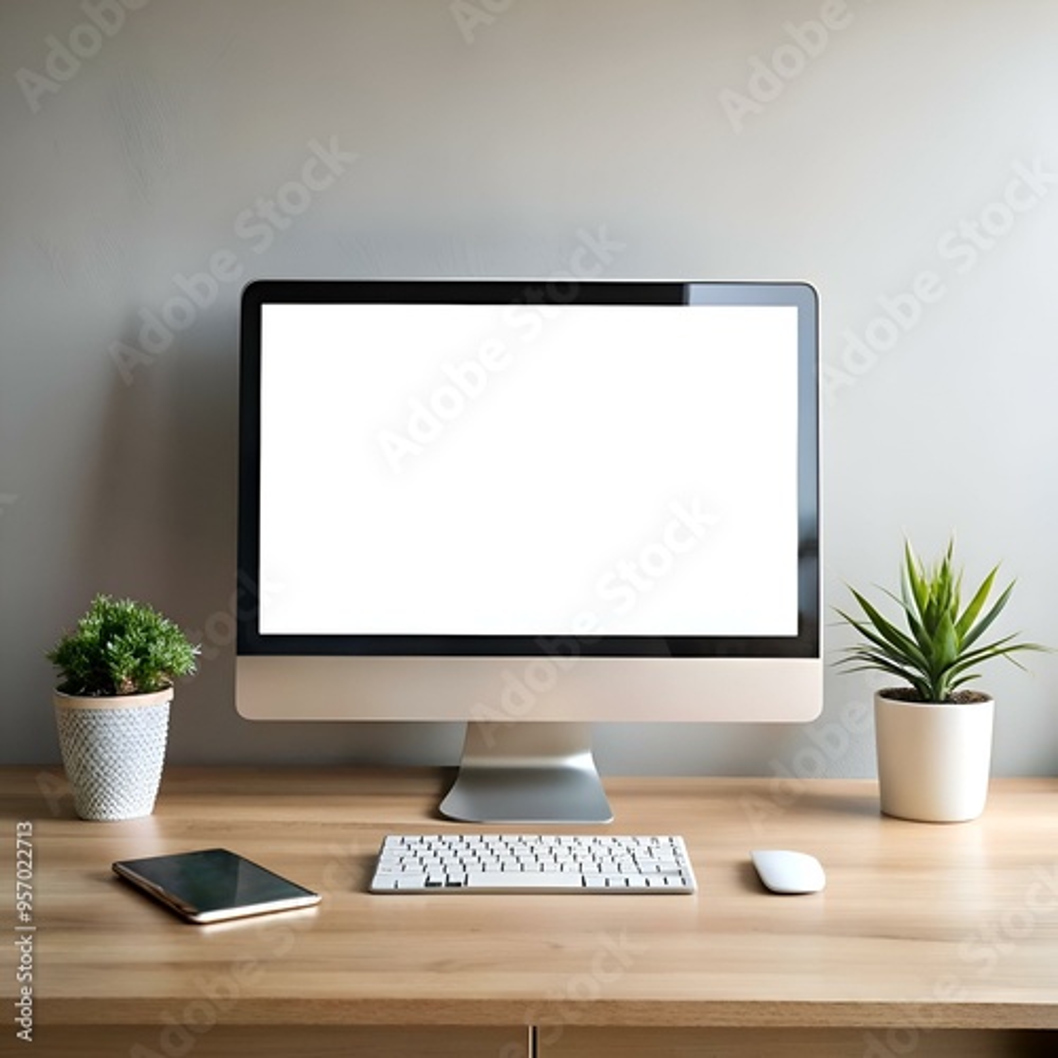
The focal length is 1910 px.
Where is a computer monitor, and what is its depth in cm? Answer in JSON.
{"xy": [530, 517], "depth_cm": 183.4}
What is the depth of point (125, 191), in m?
2.01
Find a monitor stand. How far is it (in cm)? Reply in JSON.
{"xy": [527, 775], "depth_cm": 187.7}
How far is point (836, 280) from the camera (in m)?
2.01
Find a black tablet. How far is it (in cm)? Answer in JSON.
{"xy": [214, 885], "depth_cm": 158.2}
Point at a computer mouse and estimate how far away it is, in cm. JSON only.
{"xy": [788, 870], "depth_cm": 161.3}
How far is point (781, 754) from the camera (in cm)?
201.6
